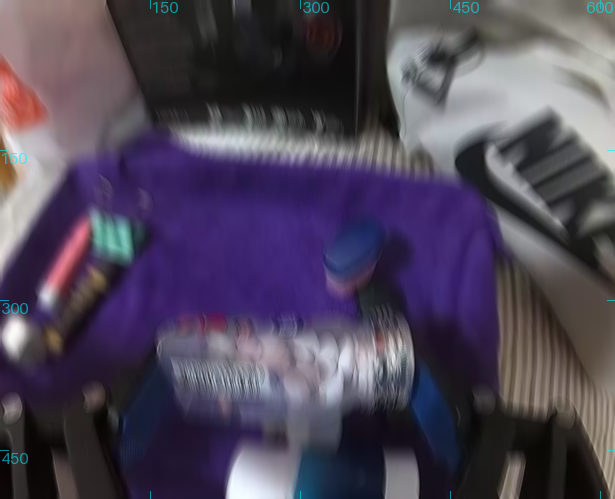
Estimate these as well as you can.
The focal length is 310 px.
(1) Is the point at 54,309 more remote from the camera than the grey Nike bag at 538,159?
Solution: yes
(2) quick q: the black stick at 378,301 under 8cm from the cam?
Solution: no
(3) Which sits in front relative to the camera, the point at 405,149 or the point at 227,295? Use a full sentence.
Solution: Weighing the point at 405,149 against the point at 227,295 for camera distance, the nearer is the point at 227,295.
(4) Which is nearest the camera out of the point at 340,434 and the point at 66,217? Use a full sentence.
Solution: The point at 340,434 and the point at 66,217 differ in depth, and the closer of them is the point at 340,434.
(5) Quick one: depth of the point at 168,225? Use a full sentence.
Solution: The point at 168,225 has a depth from the camera of 21.1cm.
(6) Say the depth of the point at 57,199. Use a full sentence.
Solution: Measured from the camera, the point at 57,199 is 20.7cm away.
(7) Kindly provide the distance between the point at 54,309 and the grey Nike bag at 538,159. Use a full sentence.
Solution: The estimated distance from the grey Nike bag at 538,159 to the point at 54,309 is 32.2cm.
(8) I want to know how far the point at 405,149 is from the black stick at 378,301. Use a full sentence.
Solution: Going straight from the point at 405,149 to the black stick at 378,301 covers 14.8cm.
